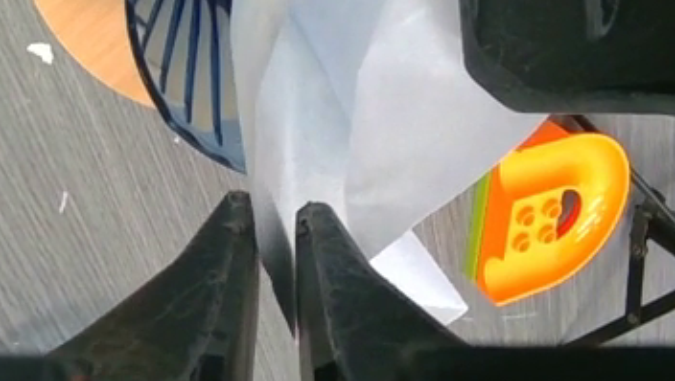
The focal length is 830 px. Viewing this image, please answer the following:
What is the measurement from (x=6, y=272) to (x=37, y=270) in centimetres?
1.2

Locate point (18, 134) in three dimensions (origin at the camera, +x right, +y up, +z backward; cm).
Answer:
(-11.8, 2.1, -30.1)

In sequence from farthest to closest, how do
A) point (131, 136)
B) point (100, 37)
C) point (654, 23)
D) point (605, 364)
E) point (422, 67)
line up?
point (131, 136)
point (100, 37)
point (422, 67)
point (654, 23)
point (605, 364)

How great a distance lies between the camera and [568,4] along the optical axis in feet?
0.34

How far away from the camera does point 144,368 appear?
0.07m

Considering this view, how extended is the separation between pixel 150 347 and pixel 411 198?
0.262 feet

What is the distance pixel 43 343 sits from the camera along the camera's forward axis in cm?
35.8

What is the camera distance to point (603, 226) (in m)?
0.46

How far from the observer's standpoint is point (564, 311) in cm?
53.9

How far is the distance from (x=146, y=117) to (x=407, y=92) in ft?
0.67

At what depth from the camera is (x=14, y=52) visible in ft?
0.93

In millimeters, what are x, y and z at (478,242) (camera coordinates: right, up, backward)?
(73, -26, -446)

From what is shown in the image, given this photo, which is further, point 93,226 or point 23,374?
point 93,226

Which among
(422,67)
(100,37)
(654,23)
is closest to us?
(654,23)

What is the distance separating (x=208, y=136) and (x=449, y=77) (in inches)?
2.00

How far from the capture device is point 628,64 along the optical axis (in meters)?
0.10

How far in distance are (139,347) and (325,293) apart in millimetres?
25

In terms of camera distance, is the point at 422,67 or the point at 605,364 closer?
the point at 605,364

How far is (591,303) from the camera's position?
1.800ft

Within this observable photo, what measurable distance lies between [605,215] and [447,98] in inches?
13.35

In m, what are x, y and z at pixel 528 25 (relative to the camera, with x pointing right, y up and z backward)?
(0.026, 0.023, -0.113)

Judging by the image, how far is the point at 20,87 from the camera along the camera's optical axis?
291mm

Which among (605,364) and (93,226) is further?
(93,226)
